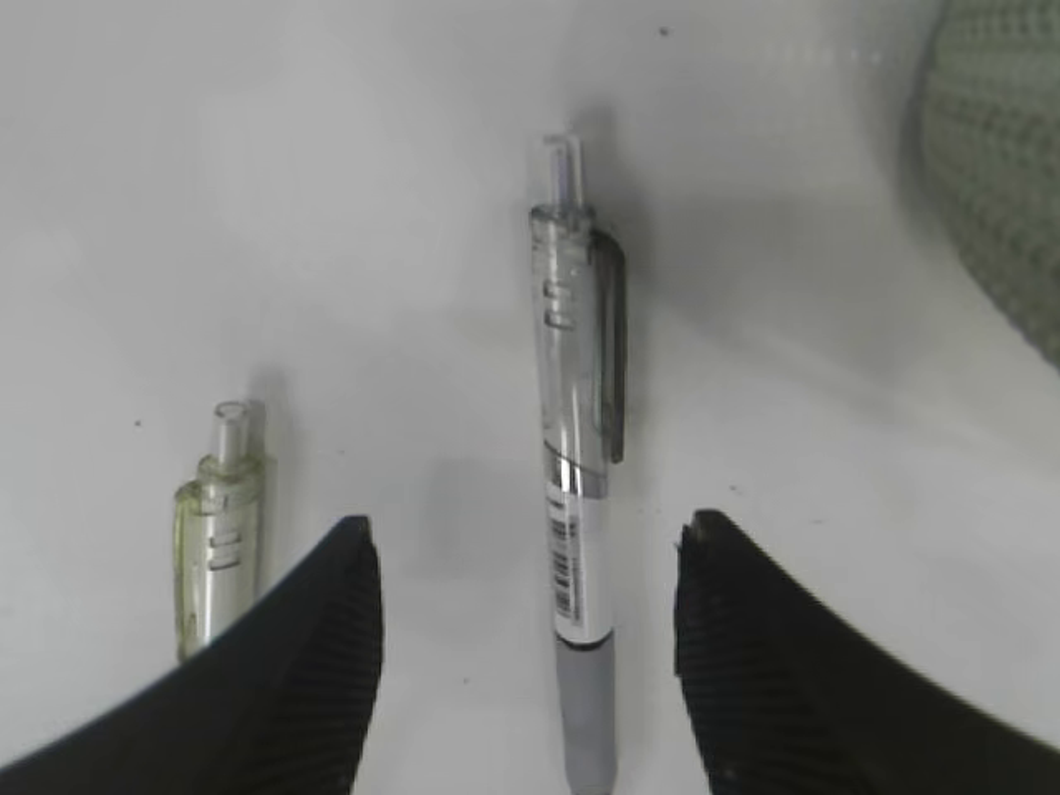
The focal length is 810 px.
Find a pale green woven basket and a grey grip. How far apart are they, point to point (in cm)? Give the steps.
Pale green woven basket: at (991, 98), depth: about 9.1 cm
Grey grip: at (587, 671), depth: about 15.9 cm
Gap across the image: about 9.8 cm
Depth gap = 15.9 - 9.1 = 6.8 cm
Total distance = sqrt(gap across the image^2 + depth gap^2) = sqrt(9.8^2 + 6.8^2) = 11.9 cm
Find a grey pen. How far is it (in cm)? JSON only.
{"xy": [580, 265], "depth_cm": 13.1}
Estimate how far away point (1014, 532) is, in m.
0.159
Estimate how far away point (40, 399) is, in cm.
14.9
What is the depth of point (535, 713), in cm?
17.5
